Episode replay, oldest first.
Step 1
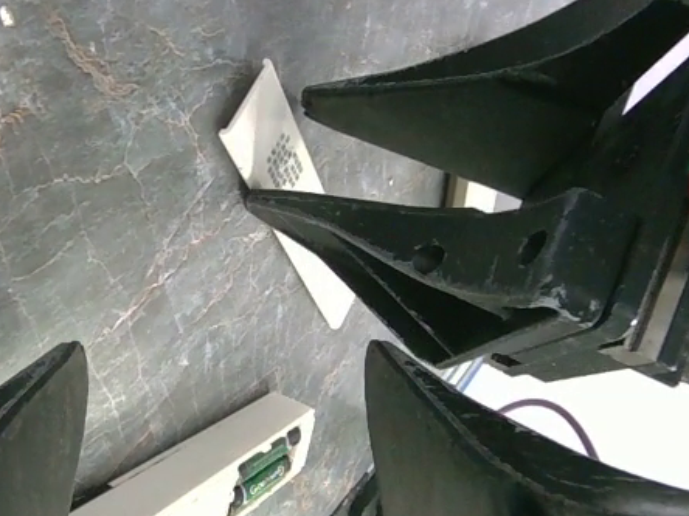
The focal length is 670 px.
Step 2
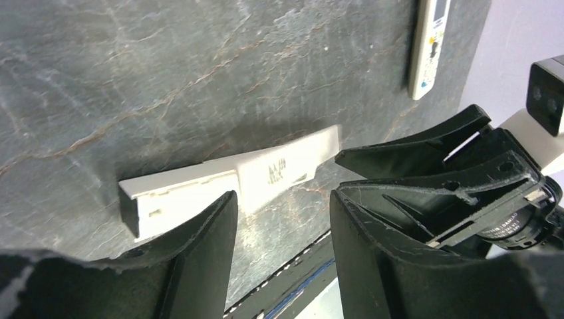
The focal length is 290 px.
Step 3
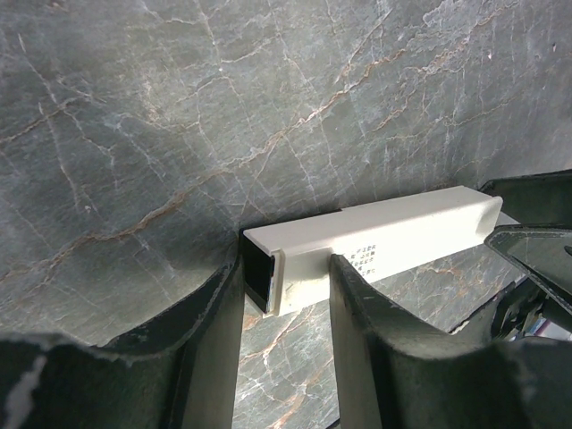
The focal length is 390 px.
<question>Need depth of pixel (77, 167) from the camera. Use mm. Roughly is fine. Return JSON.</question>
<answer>{"answer_mm": 107}</answer>
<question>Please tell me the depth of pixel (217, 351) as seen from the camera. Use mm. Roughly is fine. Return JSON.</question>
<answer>{"answer_mm": 87}</answer>
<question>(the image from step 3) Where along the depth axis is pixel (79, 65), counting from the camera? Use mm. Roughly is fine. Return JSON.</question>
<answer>{"answer_mm": 97}</answer>
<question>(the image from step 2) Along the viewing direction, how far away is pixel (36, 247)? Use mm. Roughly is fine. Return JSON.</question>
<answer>{"answer_mm": 140}</answer>
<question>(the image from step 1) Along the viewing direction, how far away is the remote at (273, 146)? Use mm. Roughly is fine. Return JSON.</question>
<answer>{"answer_mm": 218}</answer>
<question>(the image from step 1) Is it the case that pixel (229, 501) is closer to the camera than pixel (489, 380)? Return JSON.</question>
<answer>{"answer": true}</answer>
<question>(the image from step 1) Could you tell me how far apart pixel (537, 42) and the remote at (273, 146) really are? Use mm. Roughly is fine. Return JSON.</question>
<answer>{"answer_mm": 84}</answer>
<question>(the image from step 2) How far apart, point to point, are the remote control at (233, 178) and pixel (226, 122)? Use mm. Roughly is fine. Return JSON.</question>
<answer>{"answer_mm": 38}</answer>
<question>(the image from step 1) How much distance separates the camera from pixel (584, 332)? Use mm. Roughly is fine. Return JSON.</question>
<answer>{"answer_mm": 135}</answer>
